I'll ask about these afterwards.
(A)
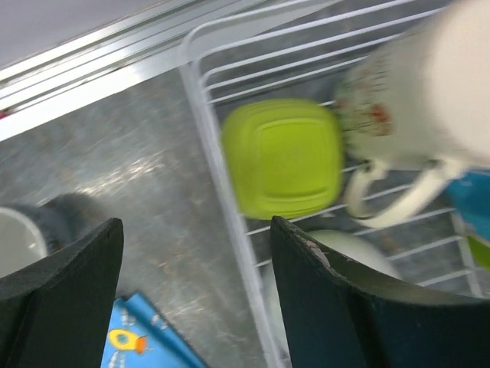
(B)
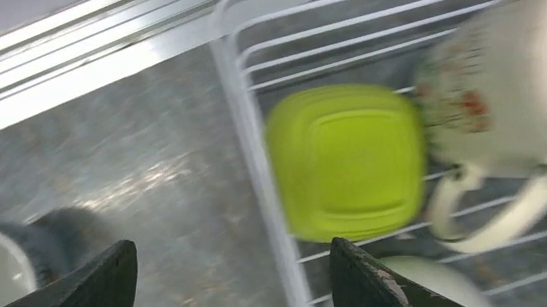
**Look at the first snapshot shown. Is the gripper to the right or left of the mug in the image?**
Left.

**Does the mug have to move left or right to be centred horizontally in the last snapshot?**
Left.

